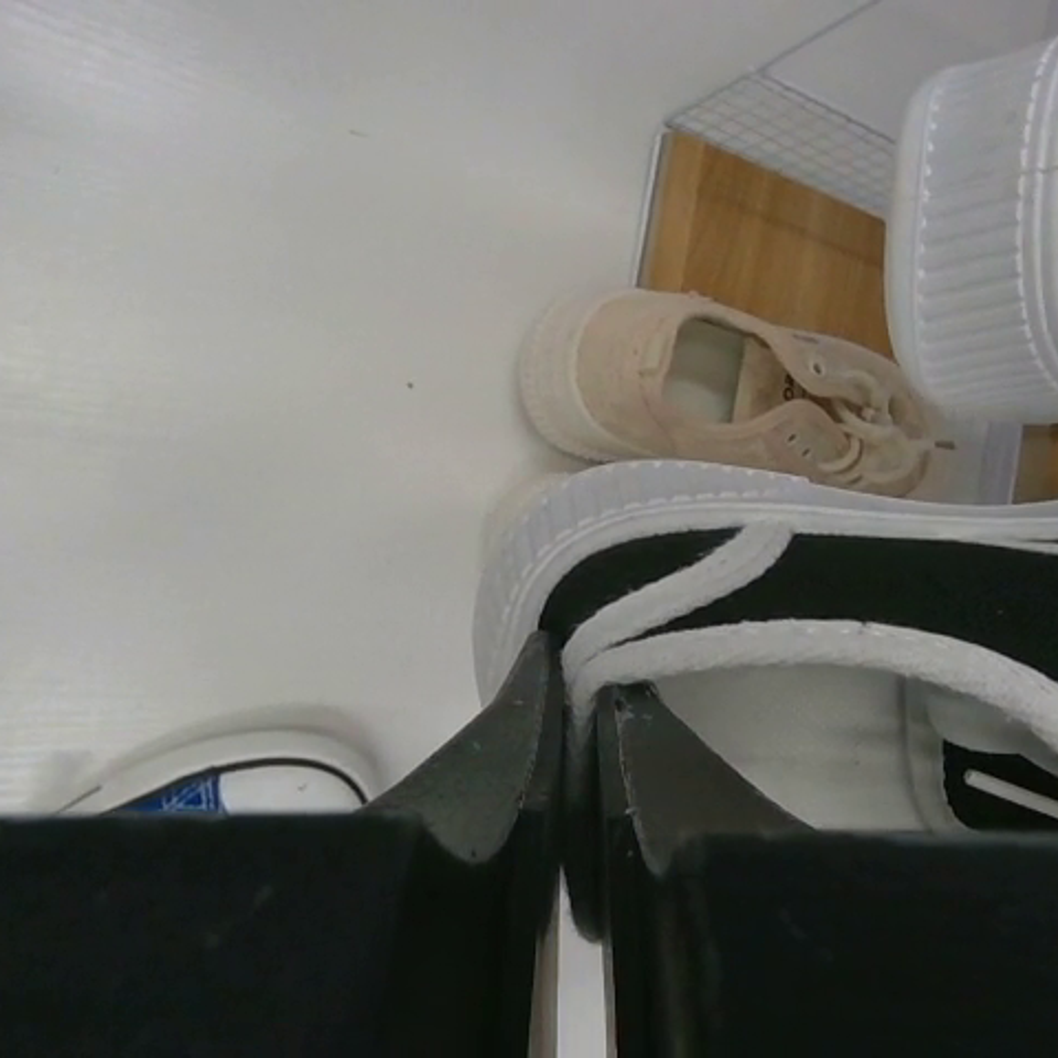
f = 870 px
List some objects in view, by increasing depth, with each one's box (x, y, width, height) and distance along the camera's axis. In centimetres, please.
- blue and white shoe: [60, 730, 319, 86], 35.0 cm
- beige sneaker: [518, 289, 417, 207], 35.2 cm
- white wire rack: [666, 73, 229, 143], 46.9 cm

